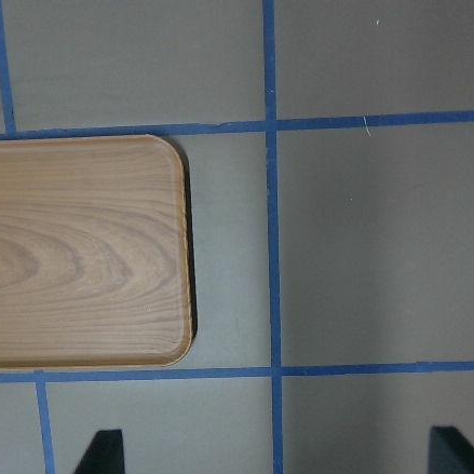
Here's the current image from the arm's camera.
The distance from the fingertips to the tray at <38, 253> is 39.2 cm.
